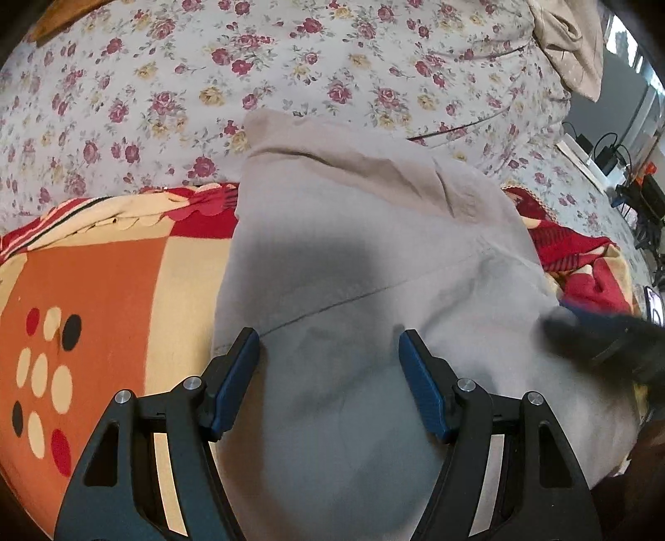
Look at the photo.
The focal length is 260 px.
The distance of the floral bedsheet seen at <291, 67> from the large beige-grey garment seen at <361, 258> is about 24 cm.
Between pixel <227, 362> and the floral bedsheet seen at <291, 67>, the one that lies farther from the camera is the floral bedsheet seen at <291, 67>.
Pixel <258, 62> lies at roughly 20 cm from the camera.
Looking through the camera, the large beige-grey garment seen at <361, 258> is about 14 cm away.
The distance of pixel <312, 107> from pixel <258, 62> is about 8 cm.
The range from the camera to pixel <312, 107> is 24 cm.
